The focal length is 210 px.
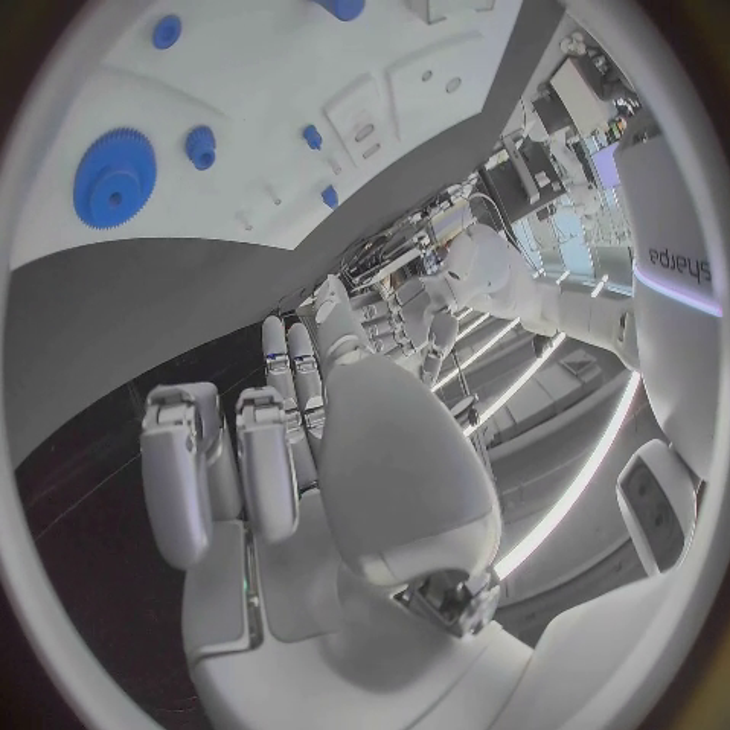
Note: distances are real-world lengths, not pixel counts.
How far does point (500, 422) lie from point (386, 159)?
4063 mm

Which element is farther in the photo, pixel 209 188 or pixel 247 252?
pixel 247 252

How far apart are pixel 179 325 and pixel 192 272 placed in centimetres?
13.0

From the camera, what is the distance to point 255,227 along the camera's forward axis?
0.732 ft

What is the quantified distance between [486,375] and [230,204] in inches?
194.87

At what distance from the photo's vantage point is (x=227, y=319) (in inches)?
16.66

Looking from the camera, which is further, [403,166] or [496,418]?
[496,418]

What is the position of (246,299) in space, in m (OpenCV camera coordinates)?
(-0.268, -0.120, 0.408)

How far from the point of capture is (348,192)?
0.946ft

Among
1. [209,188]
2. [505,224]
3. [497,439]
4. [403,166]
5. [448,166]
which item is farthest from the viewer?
[497,439]

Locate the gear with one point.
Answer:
(115, 179)

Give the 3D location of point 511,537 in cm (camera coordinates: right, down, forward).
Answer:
(194.2, 180.8, 193.9)

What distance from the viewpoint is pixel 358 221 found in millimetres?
435

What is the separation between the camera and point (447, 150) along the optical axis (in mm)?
303

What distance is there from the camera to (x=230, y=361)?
78.0cm

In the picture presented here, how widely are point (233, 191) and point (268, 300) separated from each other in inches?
15.92

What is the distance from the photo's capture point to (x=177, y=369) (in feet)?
1.863

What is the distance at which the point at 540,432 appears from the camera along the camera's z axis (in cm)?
247.8
